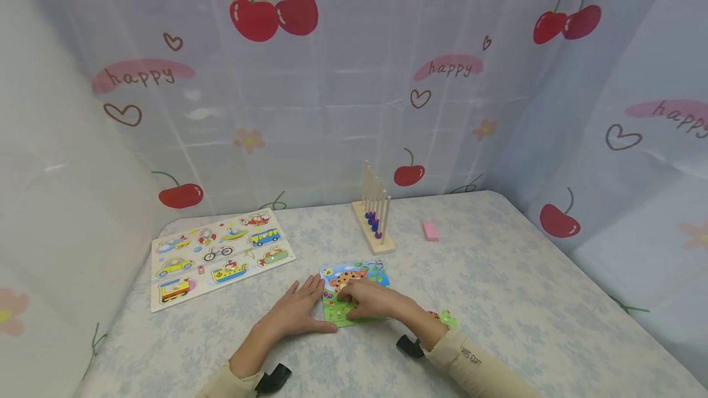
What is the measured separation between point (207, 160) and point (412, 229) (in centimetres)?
55.4

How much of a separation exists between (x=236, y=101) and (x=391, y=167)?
0.425 m

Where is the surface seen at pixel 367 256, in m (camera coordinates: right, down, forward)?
(0.037, 0.155, 0.632)

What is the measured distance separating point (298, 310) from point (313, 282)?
102 mm

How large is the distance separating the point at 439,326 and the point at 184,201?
0.675 metres

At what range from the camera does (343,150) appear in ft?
2.256

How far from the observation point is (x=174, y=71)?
1.613 ft

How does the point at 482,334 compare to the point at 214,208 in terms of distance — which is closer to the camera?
the point at 482,334

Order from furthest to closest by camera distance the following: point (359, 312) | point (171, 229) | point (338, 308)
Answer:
1. point (171, 229)
2. point (338, 308)
3. point (359, 312)

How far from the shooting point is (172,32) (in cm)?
45.4

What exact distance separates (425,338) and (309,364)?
205 millimetres

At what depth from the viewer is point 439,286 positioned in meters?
0.575

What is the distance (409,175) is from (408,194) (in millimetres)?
83

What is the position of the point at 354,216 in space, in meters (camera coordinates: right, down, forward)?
(0.009, 0.056, 0.738)

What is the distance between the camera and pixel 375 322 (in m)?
0.511

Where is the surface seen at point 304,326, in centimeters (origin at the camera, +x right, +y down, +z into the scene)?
(-8.4, 25.1, 46.7)

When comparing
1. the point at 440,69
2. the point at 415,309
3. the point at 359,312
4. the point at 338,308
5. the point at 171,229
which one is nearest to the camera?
the point at 415,309

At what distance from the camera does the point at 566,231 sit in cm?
64.9

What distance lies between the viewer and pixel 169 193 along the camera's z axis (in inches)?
25.98

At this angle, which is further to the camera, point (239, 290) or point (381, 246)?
point (381, 246)

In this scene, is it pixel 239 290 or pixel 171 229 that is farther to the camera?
pixel 171 229

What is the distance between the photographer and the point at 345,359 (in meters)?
0.458

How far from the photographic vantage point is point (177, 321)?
50.5 cm
